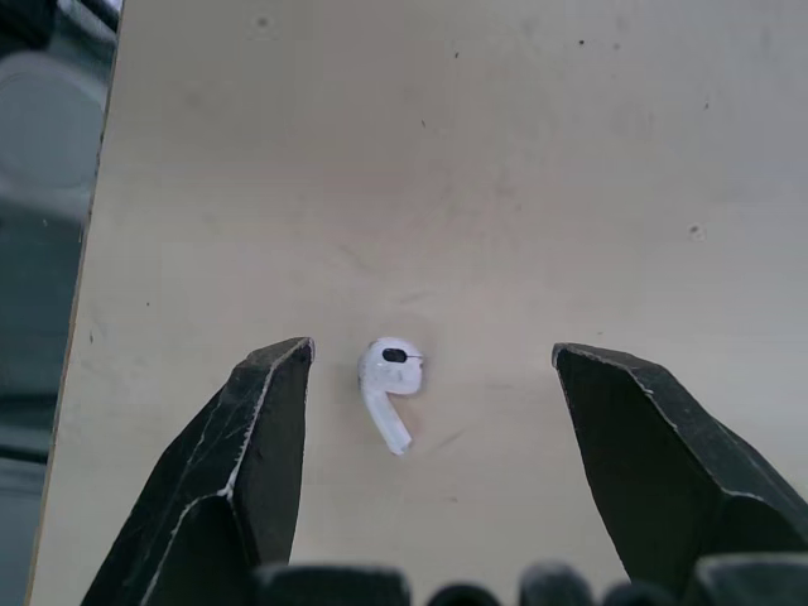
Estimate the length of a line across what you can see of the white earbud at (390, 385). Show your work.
True size ≈ 3.0 cm
Edges: (390, 337), (390, 450)
Apparent size = 450 - 337 = 113 px
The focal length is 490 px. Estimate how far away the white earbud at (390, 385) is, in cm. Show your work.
Distance from the camera = focal length * true size / apparent size = 490 * 3.0 / 113 = 13.0 cm
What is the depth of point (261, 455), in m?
0.068
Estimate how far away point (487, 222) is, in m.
0.140
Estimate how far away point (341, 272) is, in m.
0.136
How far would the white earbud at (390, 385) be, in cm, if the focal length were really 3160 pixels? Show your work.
Distance from the camera = focal length * true size / apparent size = 3160 * 3.0 / 113 = 83.9 cm
